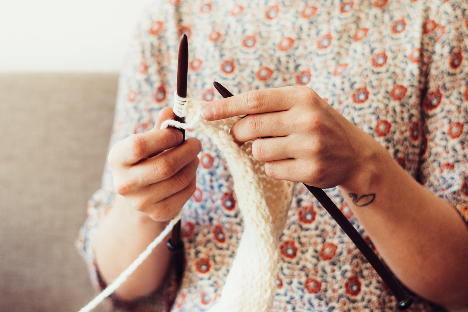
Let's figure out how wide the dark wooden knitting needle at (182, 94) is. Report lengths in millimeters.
10 millimeters
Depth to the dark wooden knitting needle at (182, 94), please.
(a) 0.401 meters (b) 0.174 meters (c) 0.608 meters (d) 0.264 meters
(a)
